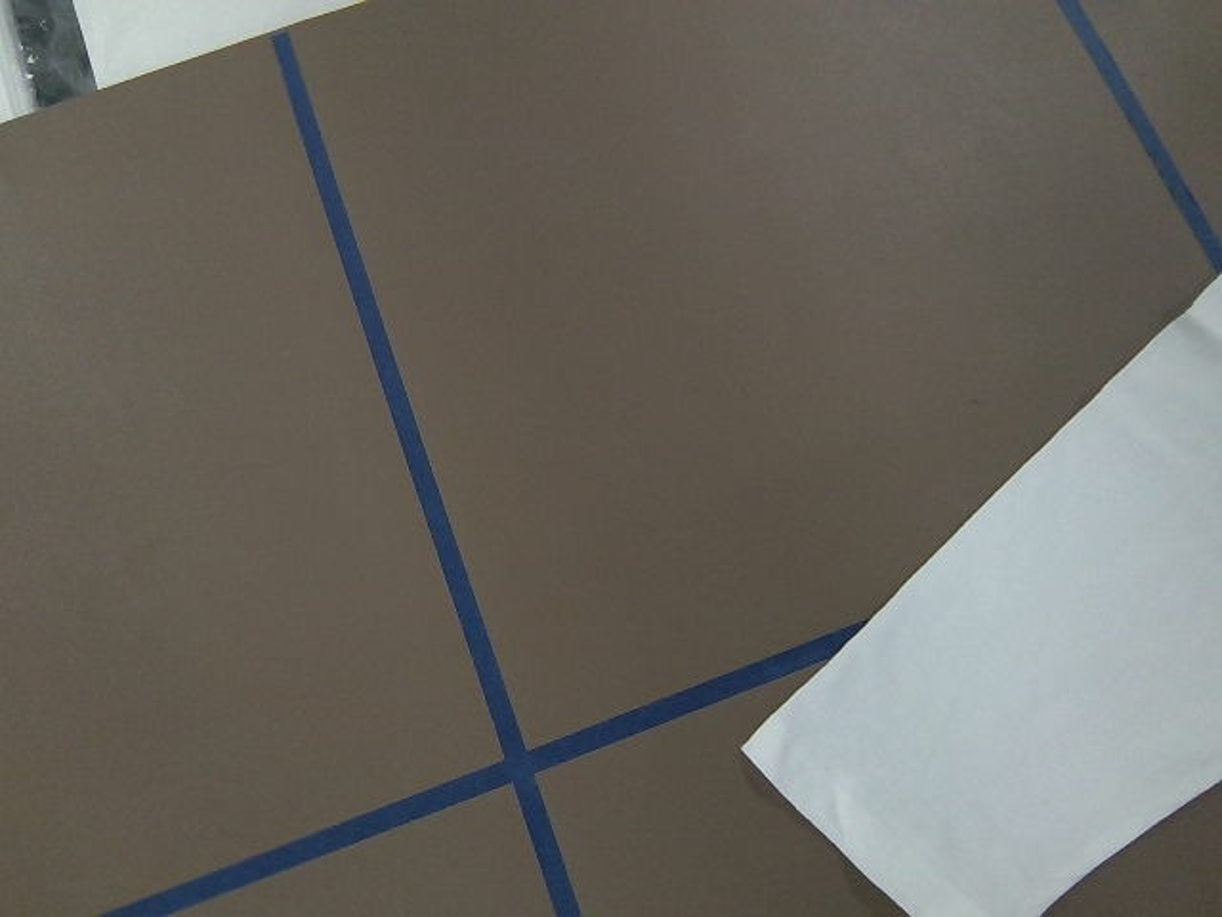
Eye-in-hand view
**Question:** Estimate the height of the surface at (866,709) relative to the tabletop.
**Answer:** 0.0 cm.

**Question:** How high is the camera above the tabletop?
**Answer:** 40.2 cm.

